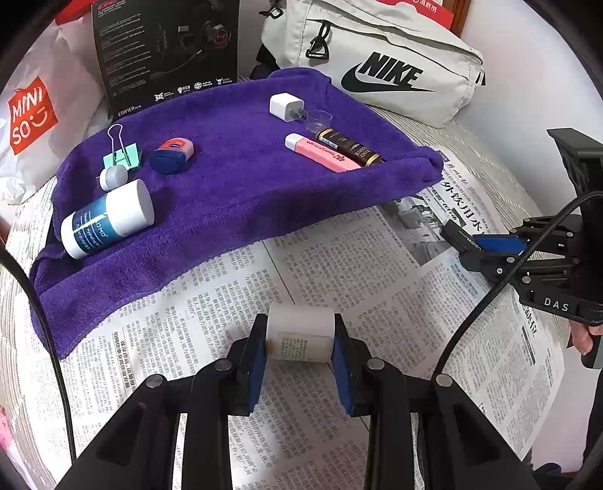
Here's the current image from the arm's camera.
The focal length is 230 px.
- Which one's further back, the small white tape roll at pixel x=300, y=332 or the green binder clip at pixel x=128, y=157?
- The green binder clip.
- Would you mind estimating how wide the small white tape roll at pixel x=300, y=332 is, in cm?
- 3 centimetres.
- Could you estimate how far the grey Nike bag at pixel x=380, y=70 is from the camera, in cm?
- 23 centimetres.
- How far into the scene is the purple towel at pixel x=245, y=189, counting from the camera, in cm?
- 17 centimetres.
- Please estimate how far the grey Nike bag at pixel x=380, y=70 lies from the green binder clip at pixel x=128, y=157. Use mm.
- 334 millimetres.
